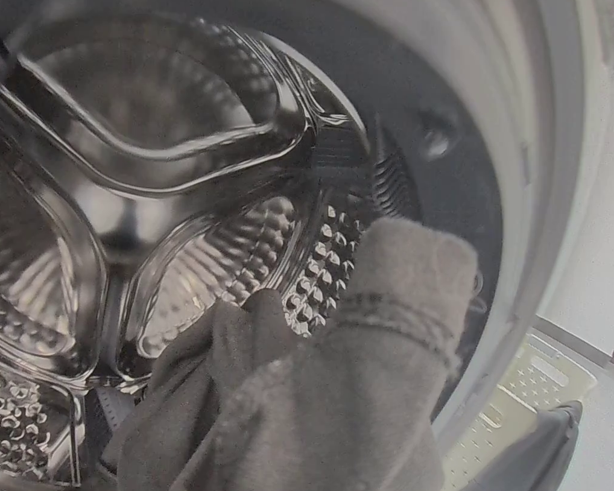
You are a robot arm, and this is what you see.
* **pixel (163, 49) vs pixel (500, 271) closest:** pixel (500, 271)
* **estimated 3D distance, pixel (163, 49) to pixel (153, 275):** 25.5 cm
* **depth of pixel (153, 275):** 33.7 cm
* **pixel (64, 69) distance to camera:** 21.9 cm
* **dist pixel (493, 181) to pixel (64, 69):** 35.2 cm
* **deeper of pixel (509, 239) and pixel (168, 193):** pixel (168, 193)
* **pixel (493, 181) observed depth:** 10.0 cm
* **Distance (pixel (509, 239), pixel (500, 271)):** 1.6 cm
